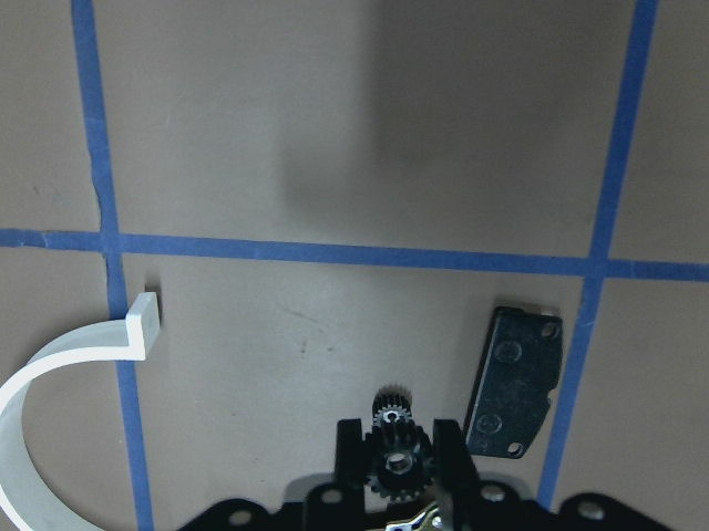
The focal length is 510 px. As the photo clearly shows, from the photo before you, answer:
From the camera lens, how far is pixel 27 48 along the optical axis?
221 mm

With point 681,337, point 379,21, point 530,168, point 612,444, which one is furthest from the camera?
point 612,444

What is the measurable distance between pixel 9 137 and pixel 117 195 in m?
0.053

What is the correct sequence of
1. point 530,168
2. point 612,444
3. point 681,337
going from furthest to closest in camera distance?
point 612,444
point 681,337
point 530,168

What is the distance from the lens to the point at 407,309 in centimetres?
26.7

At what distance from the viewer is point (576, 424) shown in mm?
293

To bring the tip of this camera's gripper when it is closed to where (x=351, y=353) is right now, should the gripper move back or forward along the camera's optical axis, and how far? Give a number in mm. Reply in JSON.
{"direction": "forward", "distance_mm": 115}

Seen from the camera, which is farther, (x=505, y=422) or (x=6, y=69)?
(x=505, y=422)

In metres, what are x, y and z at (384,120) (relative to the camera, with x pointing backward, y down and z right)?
(-0.233, -0.067, 0.013)

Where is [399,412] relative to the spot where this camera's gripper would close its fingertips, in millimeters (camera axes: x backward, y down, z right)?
(-116, 20, 10)

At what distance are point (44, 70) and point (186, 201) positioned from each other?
0.266 feet

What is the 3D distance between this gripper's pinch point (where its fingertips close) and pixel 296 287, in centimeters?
12.0

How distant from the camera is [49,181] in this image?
241 mm

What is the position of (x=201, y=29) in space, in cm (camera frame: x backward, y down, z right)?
(-22.0, -10.2, -6.7)

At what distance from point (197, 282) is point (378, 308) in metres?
0.093

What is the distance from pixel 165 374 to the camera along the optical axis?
279mm

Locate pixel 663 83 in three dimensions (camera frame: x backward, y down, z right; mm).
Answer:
(-229, -83, 137)

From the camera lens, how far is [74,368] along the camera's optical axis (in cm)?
27.7

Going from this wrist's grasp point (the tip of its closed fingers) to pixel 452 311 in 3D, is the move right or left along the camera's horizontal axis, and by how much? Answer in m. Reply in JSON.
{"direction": "right", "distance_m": 0.037}

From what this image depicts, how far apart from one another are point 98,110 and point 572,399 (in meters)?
0.283

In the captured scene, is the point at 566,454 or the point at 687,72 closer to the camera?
the point at 687,72

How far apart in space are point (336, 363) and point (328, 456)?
0.062 m

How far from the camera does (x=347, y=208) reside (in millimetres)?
248

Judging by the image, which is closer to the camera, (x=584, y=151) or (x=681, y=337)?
(x=584, y=151)

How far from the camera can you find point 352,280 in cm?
26.1

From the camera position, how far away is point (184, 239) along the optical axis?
0.252m

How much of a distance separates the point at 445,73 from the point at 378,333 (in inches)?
5.18
